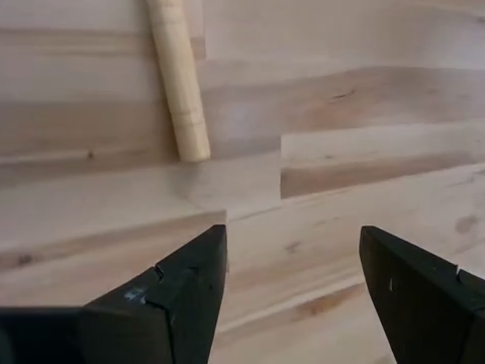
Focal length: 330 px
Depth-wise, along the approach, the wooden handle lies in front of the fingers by 82 millimetres.
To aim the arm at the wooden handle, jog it 55 millimetres to the left and 59 millimetres up.
